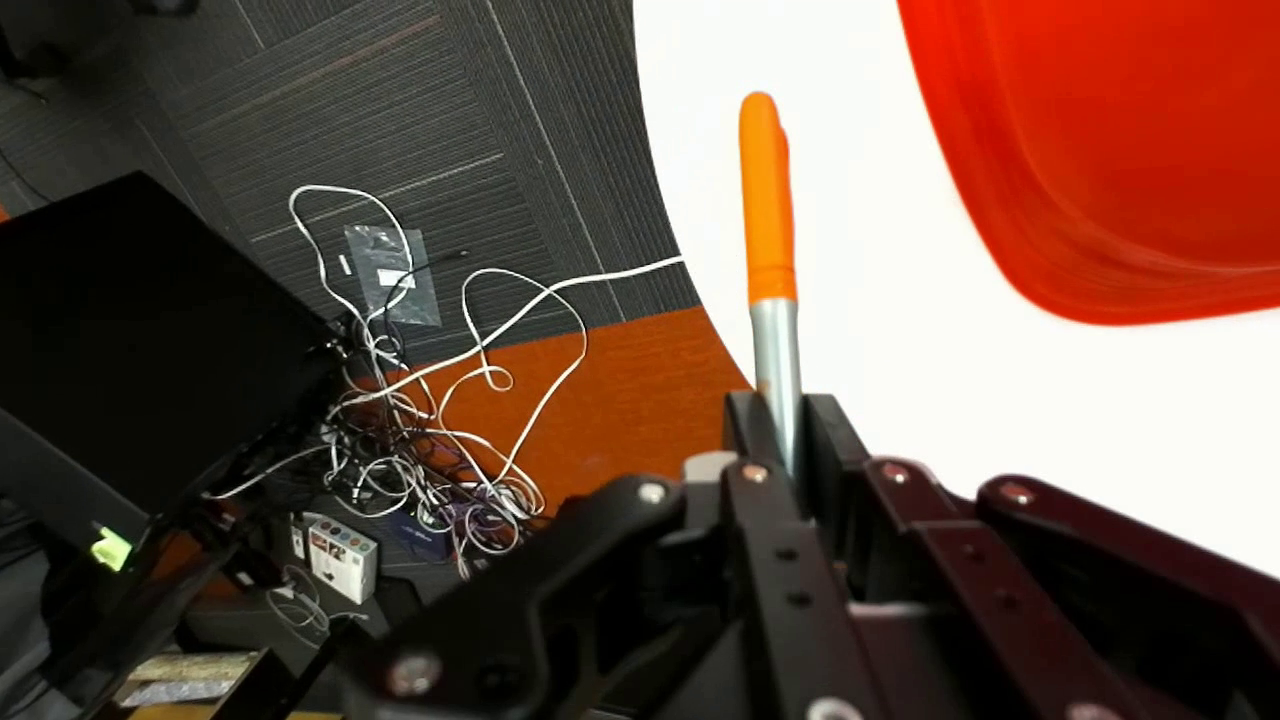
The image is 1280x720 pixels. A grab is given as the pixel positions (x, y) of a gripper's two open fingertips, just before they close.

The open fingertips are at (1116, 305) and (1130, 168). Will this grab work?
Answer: Yes

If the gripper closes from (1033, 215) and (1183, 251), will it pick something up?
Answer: No

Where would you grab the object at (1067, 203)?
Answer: [[1080, 264], [1141, 200]]

